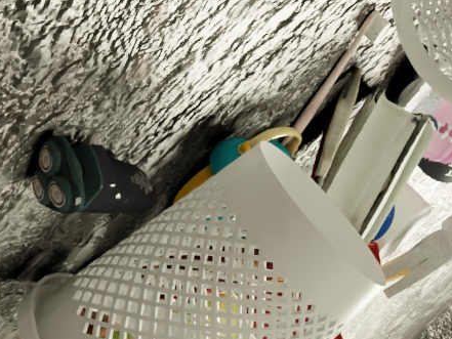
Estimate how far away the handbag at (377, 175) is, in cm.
92.3
